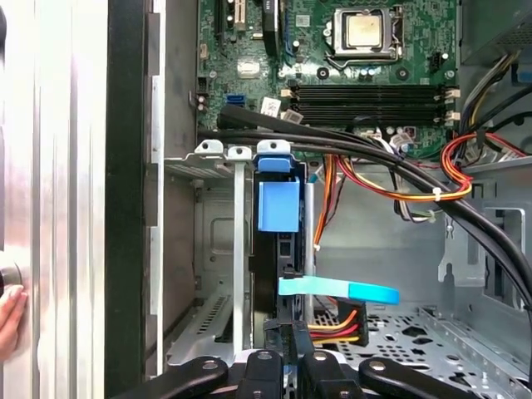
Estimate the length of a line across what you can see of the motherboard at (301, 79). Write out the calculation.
Physical size: about 24.4 cm
Edge pixels: (198, 79), (455, 79)
Size in the image = 455 - 198 = 257 px
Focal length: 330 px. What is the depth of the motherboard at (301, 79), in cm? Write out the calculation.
Depth = focal length * physical size / size in the image = 330 * 24.4 / 257 = 31.3 cm
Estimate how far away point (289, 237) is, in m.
0.177
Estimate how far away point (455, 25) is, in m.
0.310
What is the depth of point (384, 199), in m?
0.329
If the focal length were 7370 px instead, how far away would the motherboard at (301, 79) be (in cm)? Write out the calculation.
Depth = focal length * physical size / size in the image = 7370 * 24.4 / 257 = 699.7 cm
